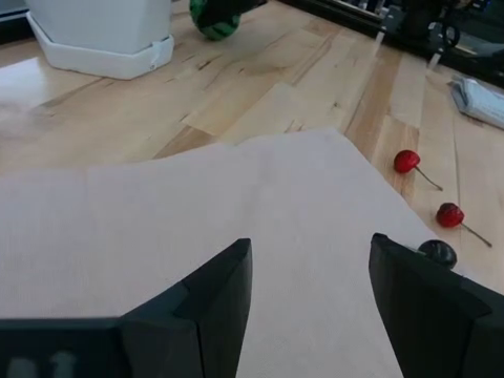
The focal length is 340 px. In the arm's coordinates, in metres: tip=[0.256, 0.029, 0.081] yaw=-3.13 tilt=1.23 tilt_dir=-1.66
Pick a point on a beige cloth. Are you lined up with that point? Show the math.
Beige cloth: at (67, 243)
Going straight down, the gripper lands at: (246, 368)
Offset right in the picture ≈ -0.108 m
Offset up in the picture ≈ 0.056 m
Picture right, in the arm's axes = (cos(yaw), sin(yaw)) = (cos(-3.13), sin(-3.13)) = (-1.000, -0.012)
Picture up, in the arm's axes = (-sin(yaw), cos(yaw)) = (0.012, -1.000)
Move = offset right × picture right + offset up × picture up = -0.108 × (-1.000, -0.012) + 0.056 × (0.012, -1.000) = (0.109, -0.055) m
Target = tip + move = (0.256, 0.029) + (0.109, -0.055) = (0.365, -0.026) m
Length of the move = √(0.109² + (-0.055)²) = 0.122 m
Lined up (within 0.02 m)? 0.122 ≥ 0.02, so no
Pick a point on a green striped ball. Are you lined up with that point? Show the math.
Green striped ball: at (218, 30)
Going straight down, the gripper lands at: (246, 368)
Offset right in the picture ≈ -0.073 m
Offset up in the picture ≈ 0.395 m
Picture right, in the arm's axes = (cos(yaw), sin(yaw)) = (cos(-3.13), sin(-3.13)) = (-1.000, -0.012)
Picture up, in the arm's axes = (-sin(yaw), cos(yaw)) = (0.012, -1.000)
Move = offset right × picture right + offset up × picture up = -0.073 × (-1.000, -0.012) + 0.395 × (0.012, -1.000) = (0.078, -0.394) m
Target = tip + move = (0.256, 0.029) + (0.078, -0.394) = (0.334, -0.365) m
Length of the move = √(0.078² + (-0.394)²) = 0.402 m
Lined up (within 0.02 m)? 0.402 ≥ 0.02, so no
